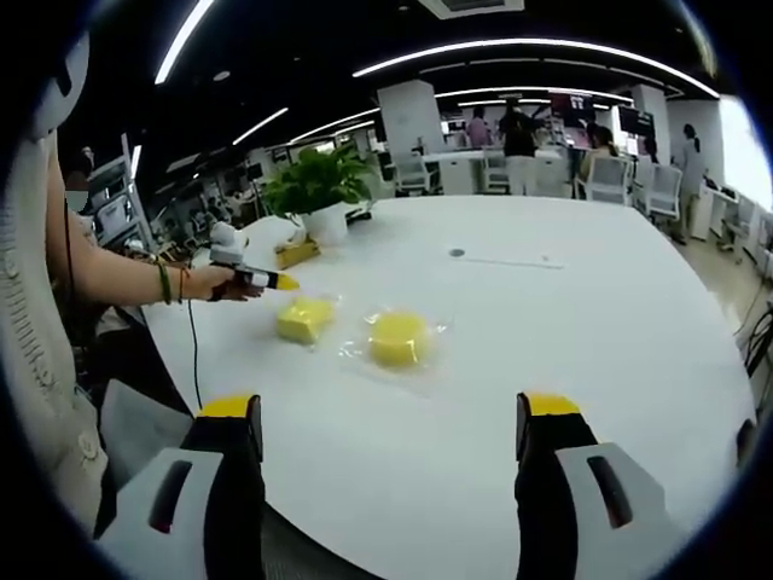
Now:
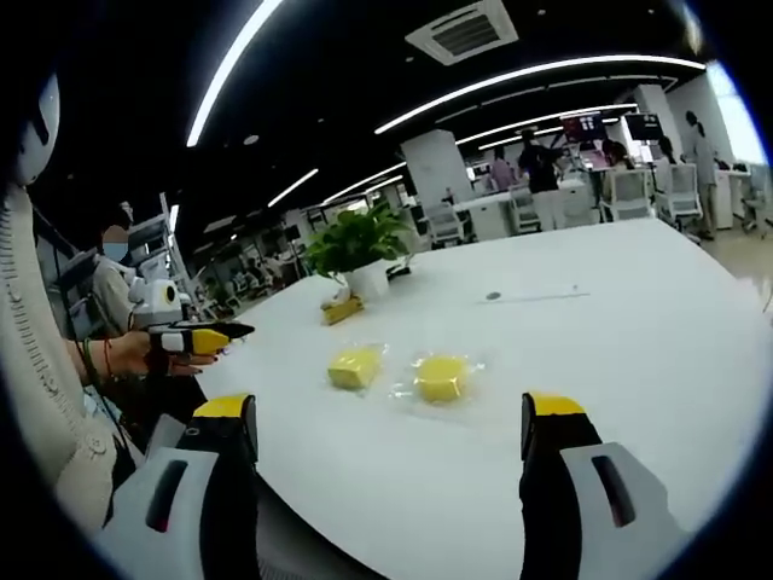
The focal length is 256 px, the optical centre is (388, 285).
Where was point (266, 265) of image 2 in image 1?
[226, 204]
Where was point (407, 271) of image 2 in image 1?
[368, 216]
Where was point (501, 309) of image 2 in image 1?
[465, 269]
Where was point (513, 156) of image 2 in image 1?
[493, 118]
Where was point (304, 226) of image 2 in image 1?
[268, 165]
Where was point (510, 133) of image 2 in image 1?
[493, 95]
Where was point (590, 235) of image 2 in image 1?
[564, 209]
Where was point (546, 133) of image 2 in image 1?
[531, 102]
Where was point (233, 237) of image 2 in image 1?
[195, 176]
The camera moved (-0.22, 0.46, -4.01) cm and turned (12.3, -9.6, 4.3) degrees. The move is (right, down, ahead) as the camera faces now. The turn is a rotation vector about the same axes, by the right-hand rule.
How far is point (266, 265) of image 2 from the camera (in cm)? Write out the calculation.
Match in image 1: (226, 204)
Lens distortion: too large to triangulate
Depth by eye ~ 540.5 cm
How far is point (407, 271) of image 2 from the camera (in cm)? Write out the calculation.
Match in image 1: (368, 216)
Lens distortion: small
Corrected for the turn = (368, 216) rotated by (-12.3, 9.6, -4.3) degrees = (408, 273)
Shift in y = 273 - 271 = 2 px, too small to triangulate
Depth by eye ~ 107.3 cm
